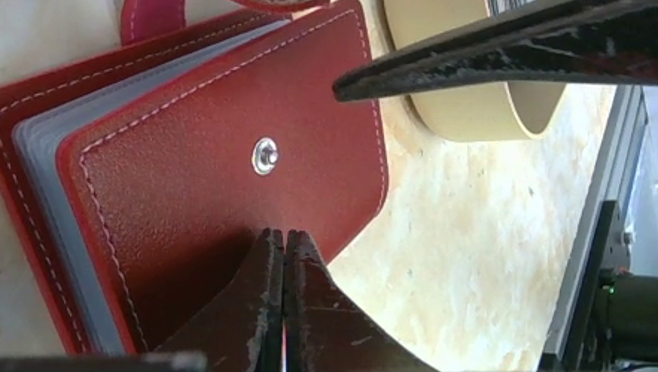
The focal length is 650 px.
The range from the camera to the spot at pixel x=76, y=31 is 14 cm.
Relative to the camera, the spot at pixel x=463, y=194 sits at a depth of 31 cm.
From the look of it, the spot at pixel x=279, y=277 is 11 cm from the camera.
The distance from the camera to the spot at pixel x=277, y=182 is 15 cm.
